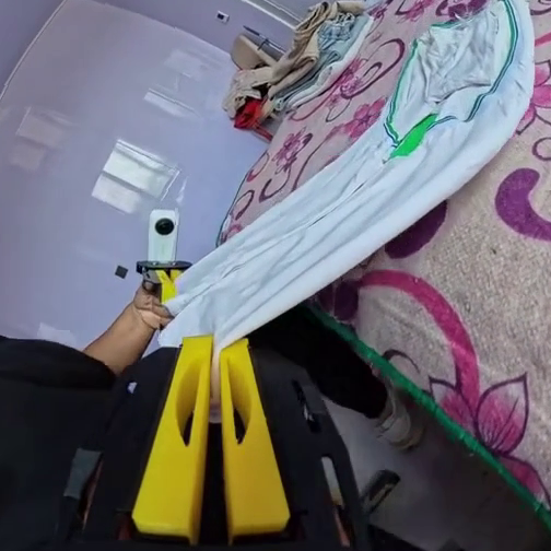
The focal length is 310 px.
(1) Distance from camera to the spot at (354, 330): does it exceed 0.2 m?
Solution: Yes
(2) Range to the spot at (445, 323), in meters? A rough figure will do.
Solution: 0.25 m
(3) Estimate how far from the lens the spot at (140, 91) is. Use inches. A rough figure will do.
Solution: 91 in
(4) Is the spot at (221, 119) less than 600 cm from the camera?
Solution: Yes
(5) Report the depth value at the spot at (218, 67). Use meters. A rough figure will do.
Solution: 2.54 m
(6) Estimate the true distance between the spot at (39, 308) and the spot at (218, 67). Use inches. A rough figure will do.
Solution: 110 in
